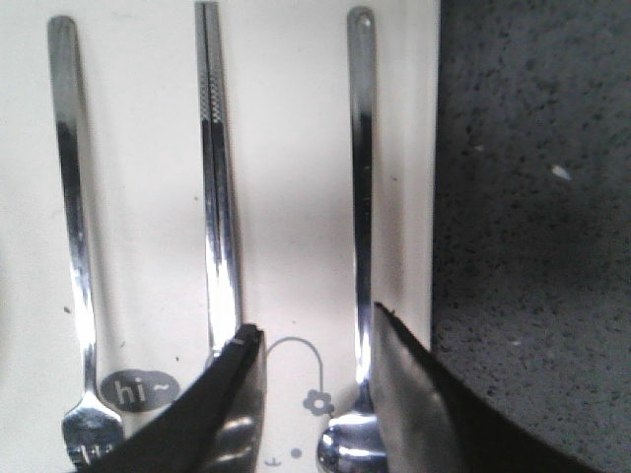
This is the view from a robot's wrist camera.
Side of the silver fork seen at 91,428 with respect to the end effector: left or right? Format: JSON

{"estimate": "left"}

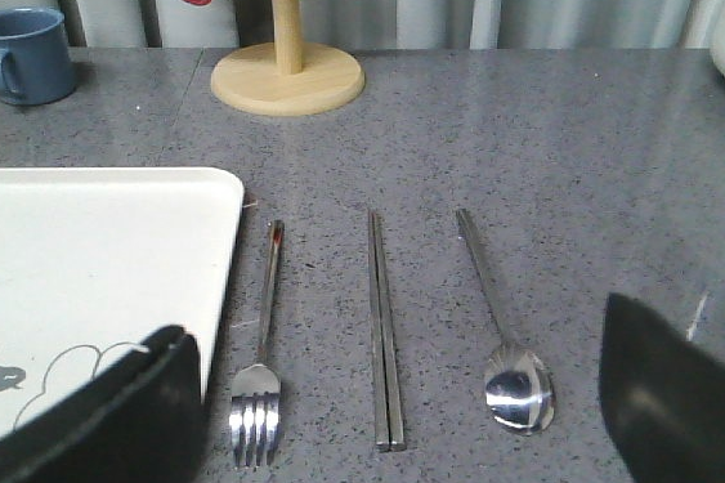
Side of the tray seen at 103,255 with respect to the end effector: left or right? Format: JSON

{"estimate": "left"}

